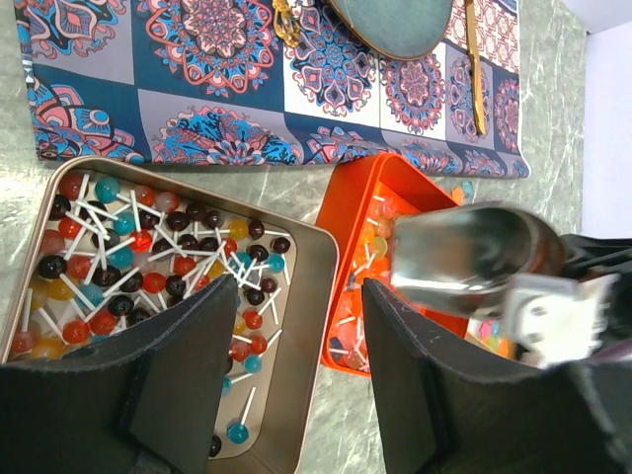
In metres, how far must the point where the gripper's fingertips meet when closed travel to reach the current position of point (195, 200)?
0.144

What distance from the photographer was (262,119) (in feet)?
1.012

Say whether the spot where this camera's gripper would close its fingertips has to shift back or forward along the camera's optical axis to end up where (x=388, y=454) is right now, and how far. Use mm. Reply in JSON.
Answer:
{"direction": "back", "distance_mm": 49}

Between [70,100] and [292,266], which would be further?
[292,266]

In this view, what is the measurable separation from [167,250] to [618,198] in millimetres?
862

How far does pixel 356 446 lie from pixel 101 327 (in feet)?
0.906

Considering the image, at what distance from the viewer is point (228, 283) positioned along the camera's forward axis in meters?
0.136

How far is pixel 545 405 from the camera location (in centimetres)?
3.9

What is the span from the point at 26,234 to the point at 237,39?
0.199 m

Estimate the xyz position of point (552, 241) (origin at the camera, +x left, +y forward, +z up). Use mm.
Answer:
(-189, 305, -2)

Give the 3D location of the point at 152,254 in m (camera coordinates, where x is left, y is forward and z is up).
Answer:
(0.107, 0.255, -0.010)

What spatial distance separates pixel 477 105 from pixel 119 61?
42.7 cm

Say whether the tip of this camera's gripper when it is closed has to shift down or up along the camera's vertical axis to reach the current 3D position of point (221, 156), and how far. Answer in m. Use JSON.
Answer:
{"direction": "up", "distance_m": 0.073}

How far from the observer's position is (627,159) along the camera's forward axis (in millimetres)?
743

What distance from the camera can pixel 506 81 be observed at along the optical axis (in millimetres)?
554

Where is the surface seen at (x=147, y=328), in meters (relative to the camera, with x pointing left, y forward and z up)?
(0.040, 0.092, -0.021)

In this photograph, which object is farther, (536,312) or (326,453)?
(326,453)

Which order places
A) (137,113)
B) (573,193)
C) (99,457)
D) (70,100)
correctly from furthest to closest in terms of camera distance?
(573,193), (137,113), (70,100), (99,457)

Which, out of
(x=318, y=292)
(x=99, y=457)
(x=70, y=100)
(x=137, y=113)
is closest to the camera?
(x=99, y=457)

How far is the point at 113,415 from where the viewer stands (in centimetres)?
6.1

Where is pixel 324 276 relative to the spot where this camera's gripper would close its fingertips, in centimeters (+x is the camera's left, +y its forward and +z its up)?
(-1.3, 14.6, -1.1)

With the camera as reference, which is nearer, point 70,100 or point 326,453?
point 70,100

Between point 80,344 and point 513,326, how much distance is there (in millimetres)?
270

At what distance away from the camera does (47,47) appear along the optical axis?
21.8cm

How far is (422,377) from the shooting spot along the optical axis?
70mm

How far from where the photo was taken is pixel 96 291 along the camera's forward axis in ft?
0.766

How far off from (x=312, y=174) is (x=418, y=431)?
0.288 metres
